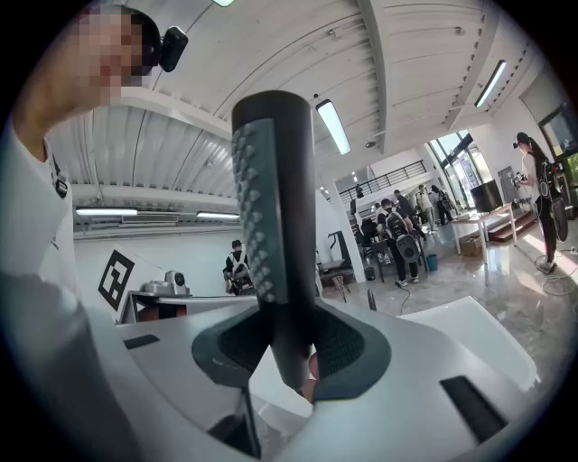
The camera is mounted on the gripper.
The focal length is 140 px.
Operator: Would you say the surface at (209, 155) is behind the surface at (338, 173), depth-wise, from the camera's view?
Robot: nope
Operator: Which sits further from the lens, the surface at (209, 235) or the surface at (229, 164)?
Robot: the surface at (209, 235)
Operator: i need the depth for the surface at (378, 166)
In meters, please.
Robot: 6.19 metres
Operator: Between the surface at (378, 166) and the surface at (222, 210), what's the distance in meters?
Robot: 7.73 metres
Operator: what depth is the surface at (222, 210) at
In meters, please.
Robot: 3.69 metres
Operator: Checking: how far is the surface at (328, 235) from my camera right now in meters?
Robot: 3.91 metres
